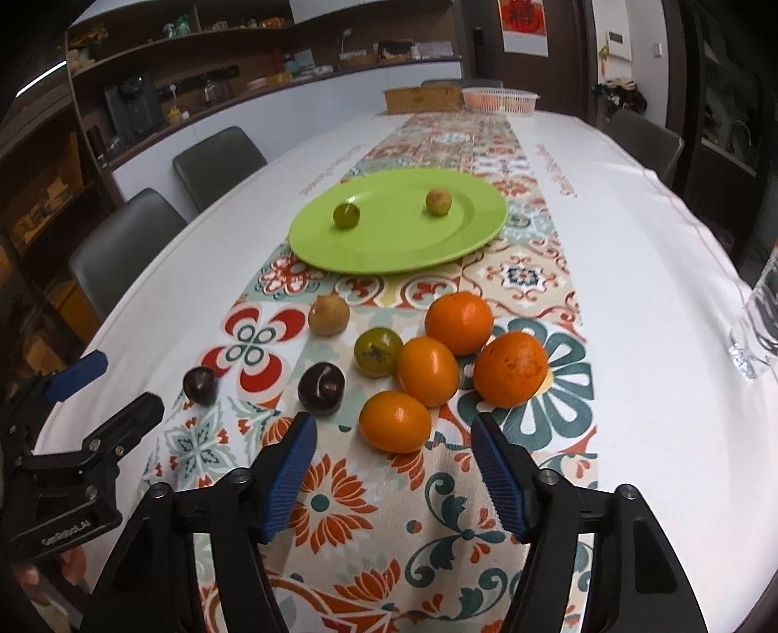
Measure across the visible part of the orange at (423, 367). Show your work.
Real size ~ 3.5 cm
Edge pixels: (400, 351), (456, 390)
Size in pixels = sqrt((456 - 400)**2 + (390 - 351)**2) = 68 px
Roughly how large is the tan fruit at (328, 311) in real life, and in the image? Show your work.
Real size ~ 2.8 cm
Edge pixels: (328, 294), (328, 336)
Size in pixels = 336 - 294 = 42 px
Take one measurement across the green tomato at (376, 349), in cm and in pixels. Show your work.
Real size ~ 2.9 cm
Edge pixels: (368, 375), (384, 327)
Size in pixels = sqrt((384 - 368)**2 + (375 - 327)**2) = 51 px
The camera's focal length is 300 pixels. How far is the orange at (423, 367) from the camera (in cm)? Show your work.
Depth = focal length * real size / size in pixels = 300 * 3.5 / 68 = 15.4 cm
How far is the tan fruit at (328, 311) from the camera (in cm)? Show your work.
Depth = focal length * real size / size in pixels = 300 * 2.8 / 42 = 20.0 cm
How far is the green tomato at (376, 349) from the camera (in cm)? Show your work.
Depth = focal length * real size / size in pixels = 300 * 2.9 / 51 = 17.1 cm
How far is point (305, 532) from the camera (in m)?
0.124
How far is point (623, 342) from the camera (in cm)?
16.5
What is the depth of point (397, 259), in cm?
22.9
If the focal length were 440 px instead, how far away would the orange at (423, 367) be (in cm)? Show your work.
Depth = focal length * real size / size in pixels = 440 * 3.5 / 68 = 22.6 cm
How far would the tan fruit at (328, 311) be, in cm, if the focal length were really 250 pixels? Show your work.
Depth = focal length * real size / size in pixels = 250 * 2.8 / 42 = 16.7 cm
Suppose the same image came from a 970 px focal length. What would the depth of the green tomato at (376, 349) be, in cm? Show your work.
Depth = focal length * real size / size in pixels = 970 * 2.9 / 51 = 55.2 cm
